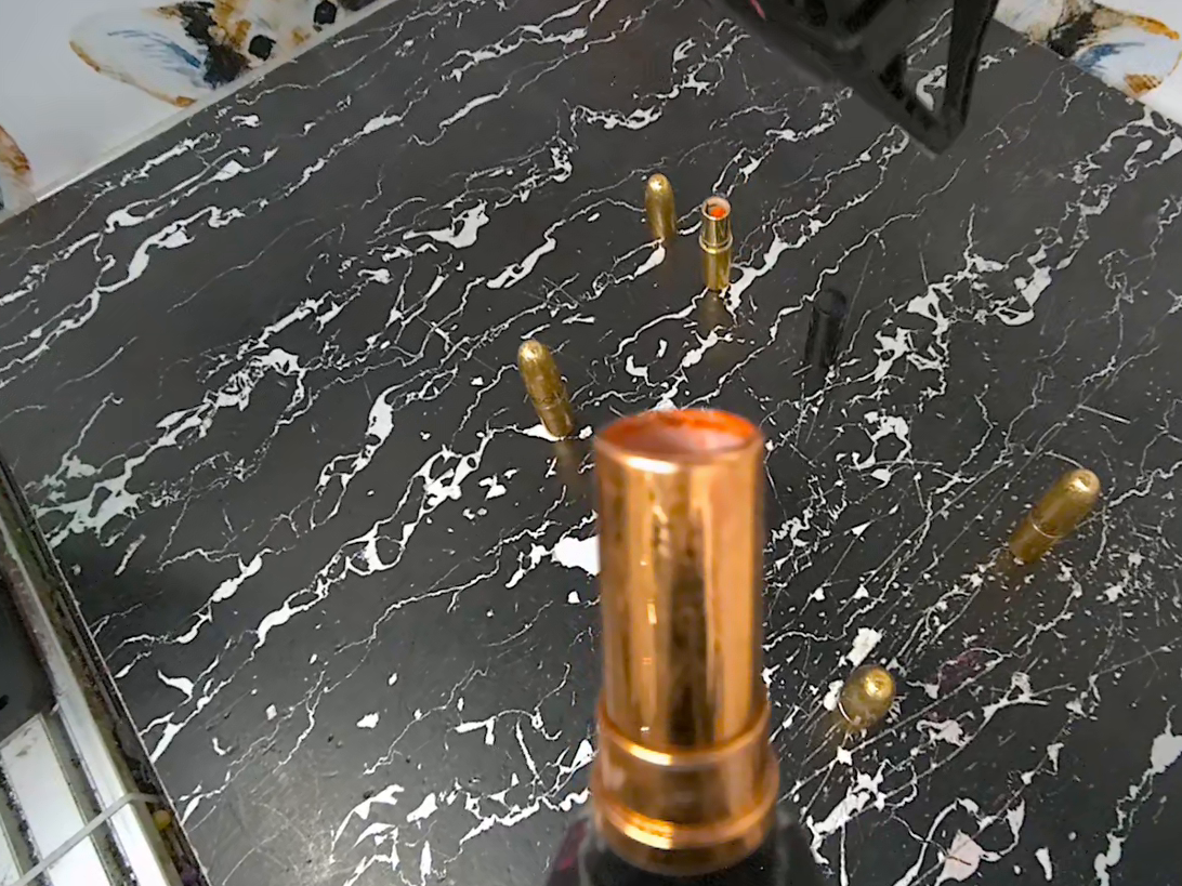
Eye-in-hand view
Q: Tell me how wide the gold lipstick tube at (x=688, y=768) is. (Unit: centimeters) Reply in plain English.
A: The physical width of the gold lipstick tube at (x=688, y=768) comes out to 1.4cm.
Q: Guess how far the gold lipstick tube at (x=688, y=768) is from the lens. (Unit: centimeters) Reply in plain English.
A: The gold lipstick tube at (x=688, y=768) has a depth from the camera of 6.7cm.
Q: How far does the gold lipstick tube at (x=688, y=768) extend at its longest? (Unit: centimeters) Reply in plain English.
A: The overall length of the gold lipstick tube at (x=688, y=768) works out to 4.1cm.
